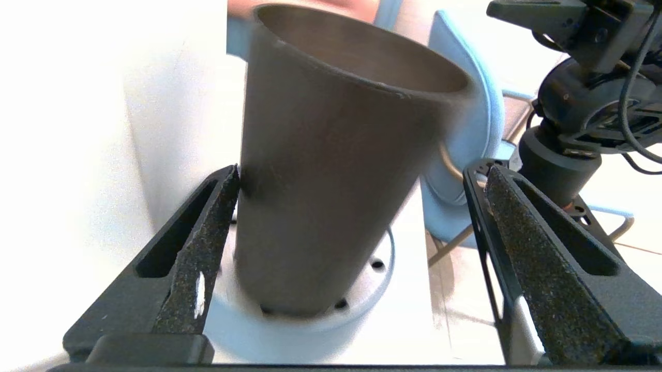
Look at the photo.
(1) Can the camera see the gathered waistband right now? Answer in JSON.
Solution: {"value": false}
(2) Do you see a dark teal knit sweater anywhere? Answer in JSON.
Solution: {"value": false}
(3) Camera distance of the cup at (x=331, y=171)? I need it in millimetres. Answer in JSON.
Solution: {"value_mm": 108}
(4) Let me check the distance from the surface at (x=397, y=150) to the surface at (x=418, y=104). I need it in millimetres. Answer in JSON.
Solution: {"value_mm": 16}
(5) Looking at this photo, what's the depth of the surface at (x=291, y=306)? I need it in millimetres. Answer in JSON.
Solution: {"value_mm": 158}
